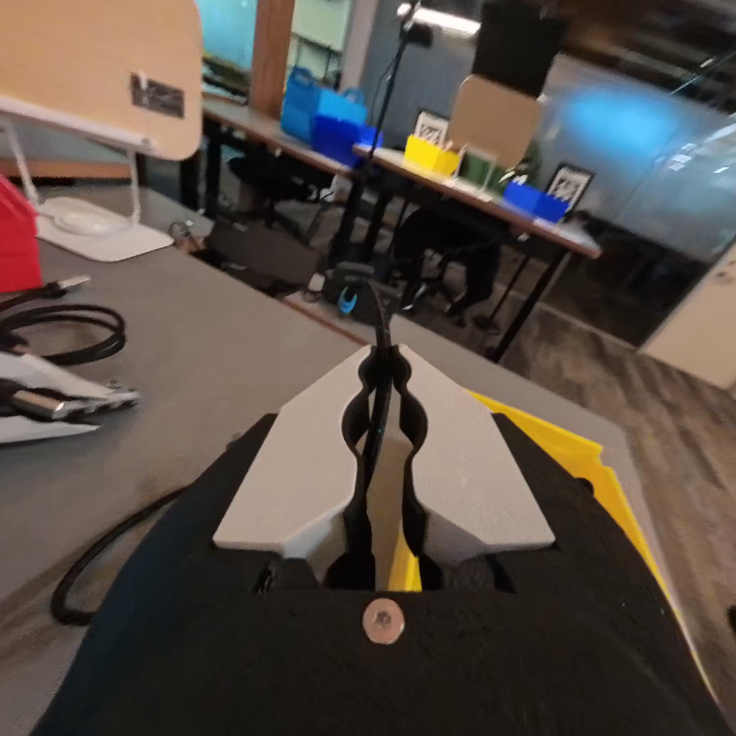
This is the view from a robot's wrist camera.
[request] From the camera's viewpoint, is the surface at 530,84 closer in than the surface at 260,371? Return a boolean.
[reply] false
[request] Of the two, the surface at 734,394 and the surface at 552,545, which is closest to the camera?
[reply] the surface at 552,545
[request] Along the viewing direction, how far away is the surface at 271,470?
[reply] approximately 0.3 feet
